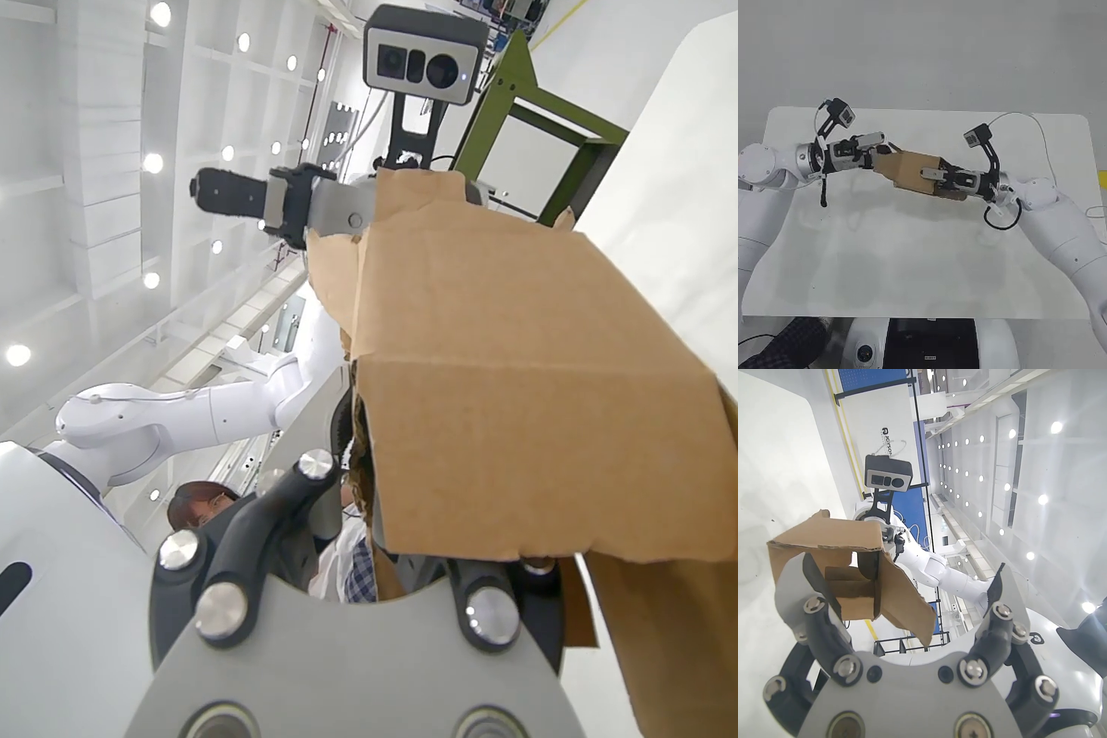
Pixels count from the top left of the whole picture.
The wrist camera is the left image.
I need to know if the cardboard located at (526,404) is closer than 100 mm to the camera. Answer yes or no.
Yes
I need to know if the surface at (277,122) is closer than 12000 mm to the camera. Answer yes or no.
Yes
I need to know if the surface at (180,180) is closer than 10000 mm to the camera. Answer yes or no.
Yes
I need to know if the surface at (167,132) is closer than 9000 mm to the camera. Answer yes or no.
Yes
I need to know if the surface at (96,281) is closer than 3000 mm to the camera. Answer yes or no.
No
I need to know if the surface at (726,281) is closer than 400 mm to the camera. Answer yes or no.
Yes
